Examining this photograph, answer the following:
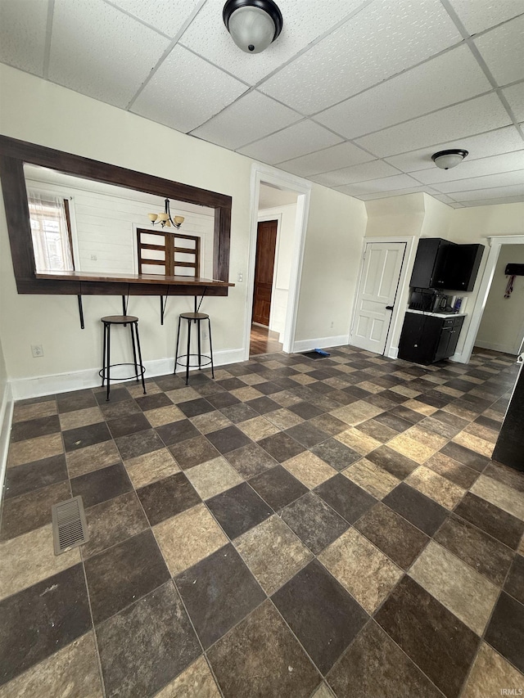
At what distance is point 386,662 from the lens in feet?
3.47

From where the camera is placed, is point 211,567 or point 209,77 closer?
point 211,567

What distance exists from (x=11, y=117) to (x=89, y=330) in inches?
71.5

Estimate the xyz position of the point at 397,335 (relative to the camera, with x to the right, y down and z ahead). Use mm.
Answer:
(2479, -255, 5098)

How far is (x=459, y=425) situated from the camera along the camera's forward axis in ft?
9.50

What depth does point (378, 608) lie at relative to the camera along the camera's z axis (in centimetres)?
123

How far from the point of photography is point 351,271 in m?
5.45

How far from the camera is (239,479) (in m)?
1.92

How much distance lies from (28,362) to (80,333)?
512 millimetres

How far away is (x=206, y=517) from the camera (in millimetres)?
1611

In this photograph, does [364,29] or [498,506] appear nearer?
[364,29]

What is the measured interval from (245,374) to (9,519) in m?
2.63

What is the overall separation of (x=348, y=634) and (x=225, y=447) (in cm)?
134

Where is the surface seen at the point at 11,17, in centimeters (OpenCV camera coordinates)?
(-150, -198, 166)

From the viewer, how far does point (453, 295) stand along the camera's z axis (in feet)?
17.1

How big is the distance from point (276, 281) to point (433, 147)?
12.0ft

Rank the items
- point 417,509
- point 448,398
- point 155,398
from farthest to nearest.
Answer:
point 448,398 > point 155,398 > point 417,509

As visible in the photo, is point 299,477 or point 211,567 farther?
point 299,477

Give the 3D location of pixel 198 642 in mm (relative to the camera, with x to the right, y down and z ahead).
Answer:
(-246, 1138, 1079)

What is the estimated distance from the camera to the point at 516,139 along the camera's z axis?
256 centimetres

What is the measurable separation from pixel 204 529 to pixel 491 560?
1.56 meters

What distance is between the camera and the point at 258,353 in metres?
4.76

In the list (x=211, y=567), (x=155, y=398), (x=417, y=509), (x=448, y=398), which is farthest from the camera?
(x=448, y=398)
